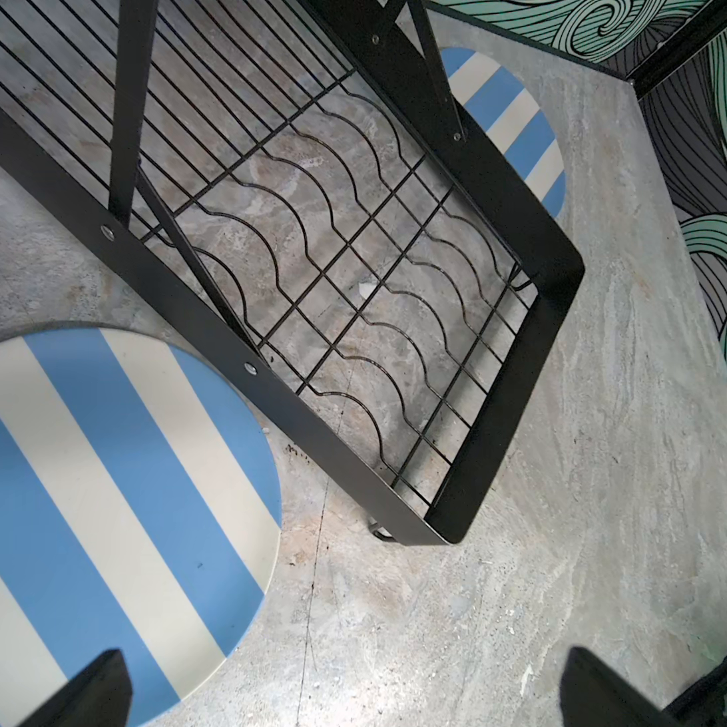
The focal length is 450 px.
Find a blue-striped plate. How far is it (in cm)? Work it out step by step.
Pixel: (494, 95)
Endpoints: (454, 47), (566, 186)
Apparent size = sqrt((566 - 454)**2 + (186 - 47)**2) = 179 px
Actual size ~ 18.7 cm
Distance = focal length * actual size / apparent size = 450 * 18.7 / 179 = 47.0 cm
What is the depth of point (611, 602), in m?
0.413
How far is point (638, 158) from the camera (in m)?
0.631
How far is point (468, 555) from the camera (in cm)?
35.2
